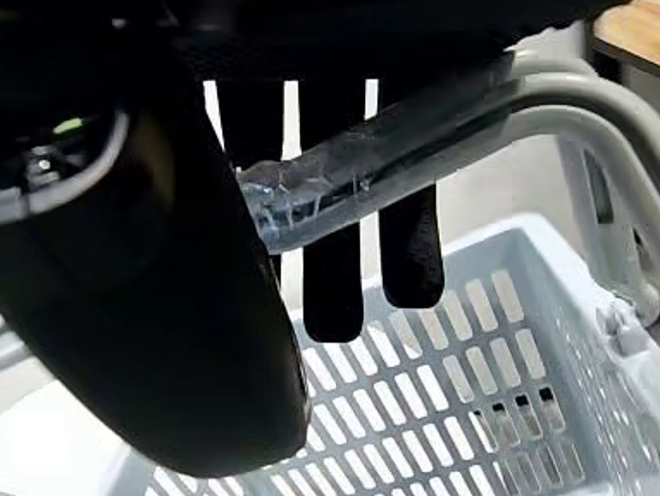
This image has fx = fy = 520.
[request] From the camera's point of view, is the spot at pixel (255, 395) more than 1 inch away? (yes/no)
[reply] yes
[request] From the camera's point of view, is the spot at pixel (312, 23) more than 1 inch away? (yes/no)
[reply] yes
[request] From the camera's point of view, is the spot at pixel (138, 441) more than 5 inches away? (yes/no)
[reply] no
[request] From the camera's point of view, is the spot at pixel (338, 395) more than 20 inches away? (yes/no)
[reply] no
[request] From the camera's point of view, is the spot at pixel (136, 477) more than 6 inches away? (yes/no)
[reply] yes
